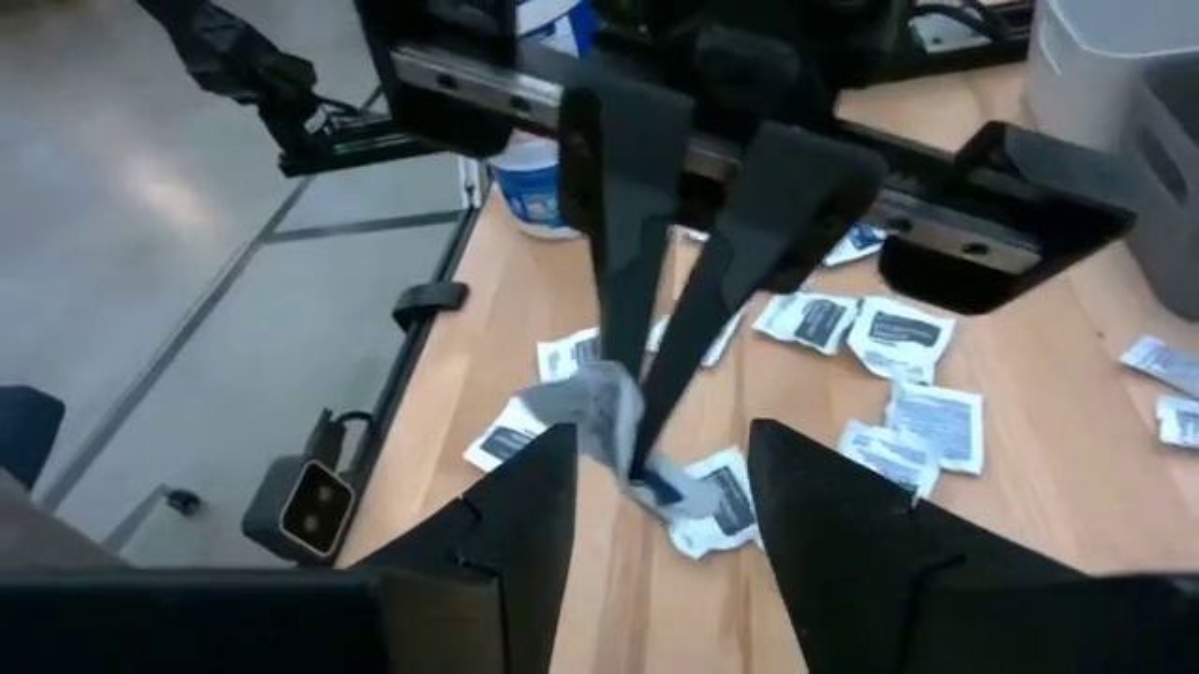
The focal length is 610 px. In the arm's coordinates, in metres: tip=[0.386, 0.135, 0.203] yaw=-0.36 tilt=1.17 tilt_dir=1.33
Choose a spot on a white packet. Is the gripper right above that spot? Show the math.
White packet: at (902, 336)
Where the gripper would land: below the image
Error right in the image ≈ 0.115 m
Error up in the image ≈ 0.186 m
Image right, in the arm's axes = (cos(yaw), sin(yaw)) = (cos(-0.36), sin(-0.36)) = (0.936, -0.352)
Image up, in the arm's axes = (-sin(yaw), cos(yaw)) = (0.352, 0.936)
Move = error right * image right + error up * image up = 0.115 * (0.936, -0.352) + 0.186 * (0.352, 0.936) = (0.173, 0.134) m
Goal = tip + move = (0.386, 0.135) + (0.173, 0.134) = (0.559, 0.269) m
Distance to move = sqrt(0.173^2 + 0.134^2) = 0.219 m
Lined up (within 0.02 m)? 0.219 >= 0.02, so no
